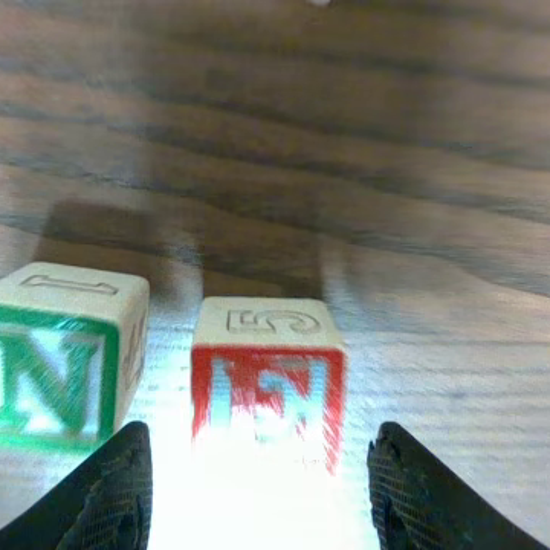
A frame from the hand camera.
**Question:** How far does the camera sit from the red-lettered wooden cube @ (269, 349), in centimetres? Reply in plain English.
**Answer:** That's 9.4 centimeters.

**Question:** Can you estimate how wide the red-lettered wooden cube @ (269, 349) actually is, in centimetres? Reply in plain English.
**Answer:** I'd estimate 2.9 centimeters.

